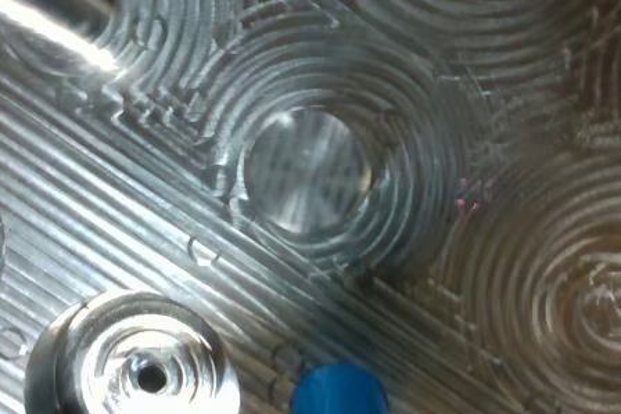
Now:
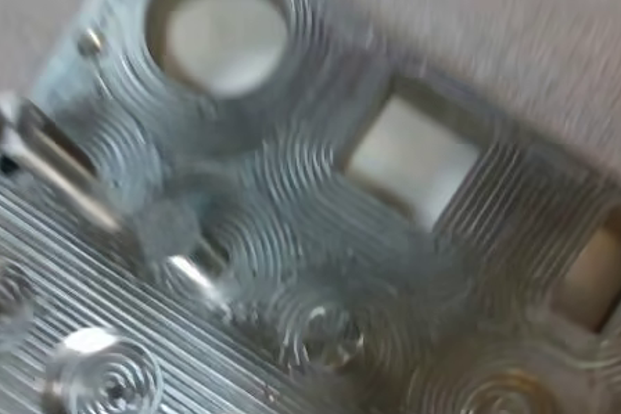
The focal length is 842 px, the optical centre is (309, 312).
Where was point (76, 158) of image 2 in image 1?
out of view
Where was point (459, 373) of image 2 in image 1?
[535, 220]
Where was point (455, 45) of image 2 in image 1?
out of view
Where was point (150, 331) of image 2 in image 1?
out of view
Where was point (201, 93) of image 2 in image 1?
out of view
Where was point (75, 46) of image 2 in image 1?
out of view
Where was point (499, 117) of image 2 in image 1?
out of view
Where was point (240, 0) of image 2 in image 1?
out of view
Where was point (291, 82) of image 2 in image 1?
out of view
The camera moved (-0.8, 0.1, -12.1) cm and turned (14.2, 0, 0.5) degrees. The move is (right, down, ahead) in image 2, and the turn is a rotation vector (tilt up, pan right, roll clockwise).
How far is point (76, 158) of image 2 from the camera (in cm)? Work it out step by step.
In image 1: out of view, so can't triangulate
Estimated depth ≈ 27.4 cm
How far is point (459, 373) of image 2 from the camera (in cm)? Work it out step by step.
In image 1: (535, 220)
Lens distortion: small
Corrected for the turn = (535, 220) rotated by (-14.2, 0, -0.5) degrees = (536, 428)
Disparity in x = 536 − 459 = 77 px
Pixels from centre = 536 − 309 = 227 px
Depth = (focal length × move right − pixels from centre × move ahead) ÷ disparity = (842 × (-0.8) − 227 × (-12.1)) ÷ 77 = (-673.6 − (-2746.7)) ÷ 77 = 2073.1 ÷ 77 = 26.9 cm
